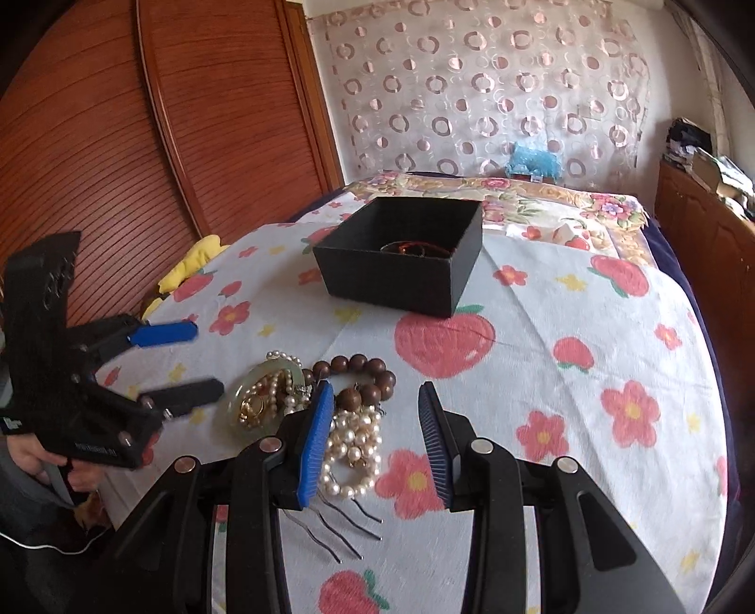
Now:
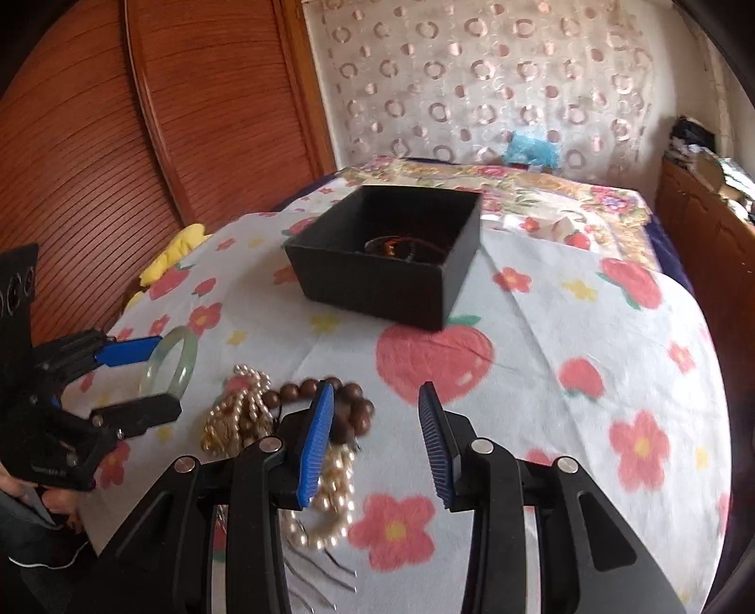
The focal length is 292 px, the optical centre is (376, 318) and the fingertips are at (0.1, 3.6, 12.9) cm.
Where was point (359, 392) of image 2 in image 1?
[383, 365]
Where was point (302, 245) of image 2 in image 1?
[328, 246]
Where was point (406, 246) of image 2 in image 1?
[417, 249]
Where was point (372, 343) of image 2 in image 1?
[391, 329]
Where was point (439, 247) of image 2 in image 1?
[445, 249]
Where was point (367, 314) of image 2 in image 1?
[385, 306]
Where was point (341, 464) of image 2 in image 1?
[369, 421]
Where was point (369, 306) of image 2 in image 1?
[386, 299]
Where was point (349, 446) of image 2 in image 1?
[375, 408]
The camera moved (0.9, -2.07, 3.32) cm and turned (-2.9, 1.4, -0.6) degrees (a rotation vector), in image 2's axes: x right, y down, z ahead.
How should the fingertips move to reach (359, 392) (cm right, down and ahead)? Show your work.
In image 1: (383, 365)
Lens distortion: small
Corrected for the turn = (383, 365) rotated by (2.9, -1.4, 0.6) degrees = (375, 350)
Disparity in y = 350 − 392 = -42 px
Pixels from centre = 350 − 318 = 32 px
Depth = (focal length × move down − pixels from centre × move ahead) ÷ disparity = (292 × (-2.07) − 32 × 3.32) ÷ (-42) = (-604.44 − 106.24) ÷ (-42) = -710.68 ÷ (-42) = 16.9 cm
Right of the camera = (x − centre x) × depth ÷ focal length = (359 − 376) × 16.9 ÷ 292 = -1.0 cm
Down from the camera = (y − centre y) × depth ÷ focal length = (392 − 318) × 16.9 ÷ 292 = 4.3 cm
From the fingertips = (right, down, depth) − fingertips = (-1.0, 4.3, 16.9) − (0.1, 3.6, 12.9) = (-1.1, 0.7, 4.0) cm
Would closing now pinch that exact spot? no
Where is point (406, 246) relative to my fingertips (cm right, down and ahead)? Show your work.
In image 1: (417, 249)
Lens distortion: small
Corrected for the turn = (417, 249) rotated by (2.9, -1.4, 0.6) degrees = (411, 234)
Disparity in y = 234 − 246 = -12 px
Pixels from centre = 234 − 318 = -84 px
Depth = (focal length × move down − pixels from centre × move ahead) ÷ disparity = (292 × (-2.07) − (-84) × 3.32) ÷ (-12) = (-604.44 − (-278.88)) ÷ (-12) = -325.56 ÷ (-12) = 27.1 cm
Right of the camera ≈ 2.9 cm
Down from the camera ≈ -6.9 cm
From the fingertips = (right, down, depth) − fingertips = (2.9, -6.9, 27.1) − (0.1, 3.6, 12.9) = (2.8, -10.5, 14.2) cm
Would closing now pinch that exact spot? no
